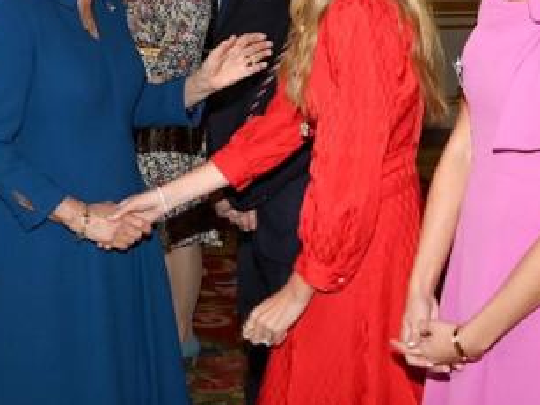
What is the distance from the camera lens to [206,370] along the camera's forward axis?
549cm

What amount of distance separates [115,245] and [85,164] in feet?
0.58

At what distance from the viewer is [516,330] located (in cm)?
241

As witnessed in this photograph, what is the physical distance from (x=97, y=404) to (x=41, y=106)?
62 cm

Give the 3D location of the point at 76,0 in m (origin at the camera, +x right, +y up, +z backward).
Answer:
(-0.39, 0.41, -3.23)

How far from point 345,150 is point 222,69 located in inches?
29.5

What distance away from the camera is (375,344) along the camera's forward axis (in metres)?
2.93

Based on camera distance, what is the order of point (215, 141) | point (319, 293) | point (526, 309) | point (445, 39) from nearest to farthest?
point (526, 309) → point (319, 293) → point (215, 141) → point (445, 39)

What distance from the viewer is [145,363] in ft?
11.0

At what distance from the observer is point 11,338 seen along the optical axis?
126 inches

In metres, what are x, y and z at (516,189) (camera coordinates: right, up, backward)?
(0.37, 0.02, -2.39)

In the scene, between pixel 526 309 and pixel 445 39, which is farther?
pixel 445 39

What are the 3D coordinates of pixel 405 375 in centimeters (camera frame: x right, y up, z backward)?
(25, -32, -298)

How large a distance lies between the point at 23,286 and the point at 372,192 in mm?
828

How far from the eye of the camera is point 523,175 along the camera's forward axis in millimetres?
2377

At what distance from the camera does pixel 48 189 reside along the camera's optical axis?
3.12 m

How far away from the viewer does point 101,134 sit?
3.24 meters

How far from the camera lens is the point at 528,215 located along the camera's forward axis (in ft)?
7.83

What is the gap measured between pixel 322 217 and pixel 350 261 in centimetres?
10

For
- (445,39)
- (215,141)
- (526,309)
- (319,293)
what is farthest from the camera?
(445,39)

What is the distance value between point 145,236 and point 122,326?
192 mm

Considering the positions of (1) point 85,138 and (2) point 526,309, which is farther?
(1) point 85,138

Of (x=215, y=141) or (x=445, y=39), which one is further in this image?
(x=445, y=39)
